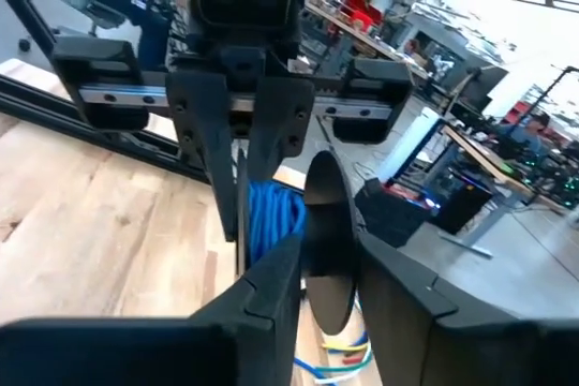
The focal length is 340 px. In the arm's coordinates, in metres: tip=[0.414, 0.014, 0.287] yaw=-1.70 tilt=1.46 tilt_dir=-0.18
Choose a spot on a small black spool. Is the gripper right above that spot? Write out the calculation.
Small black spool: pixel (330, 257)
Where the gripper would land: (326, 247)
Offset right in the image ≈ 0.004 m
Offset up in the image ≈ 0.002 m
Image right, in the arm's axes = (cos(yaw), sin(yaw)) = (cos(-1.70), sin(-1.70)) = (-0.129, -0.992)
Image up, in the arm's axes = (-sin(yaw), cos(yaw)) = (0.992, -0.129)
Move = offset right × image right + offset up × image up = 0.004 × (-0.129, -0.992) + 0.002 × (0.992, -0.129) = (0.001, -0.004) m
New position = tip + move = (0.414, 0.014) + (0.001, -0.004) = (0.415, 0.010) m
Distance to move = √(0.001² + (-0.004)²) = 0.004 m
Lined up (within 0.02 m)? 0.004 < 0.02, so yes
